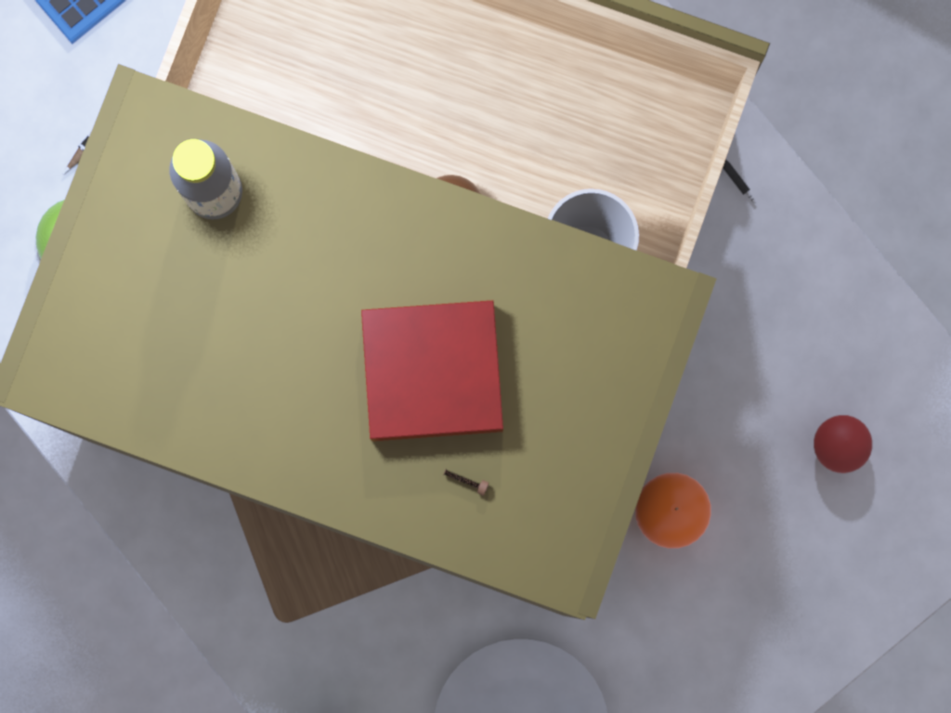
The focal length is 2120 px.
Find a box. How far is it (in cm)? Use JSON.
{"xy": [432, 370], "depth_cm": 164.9}
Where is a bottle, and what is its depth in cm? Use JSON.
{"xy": [205, 178], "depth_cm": 158.1}
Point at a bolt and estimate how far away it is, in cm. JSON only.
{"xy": [467, 481], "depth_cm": 166.0}
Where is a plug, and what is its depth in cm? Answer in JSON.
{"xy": [737, 180], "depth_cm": 210.7}
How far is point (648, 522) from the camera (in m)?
2.021
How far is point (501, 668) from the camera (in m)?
2.052
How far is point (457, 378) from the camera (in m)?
1.648
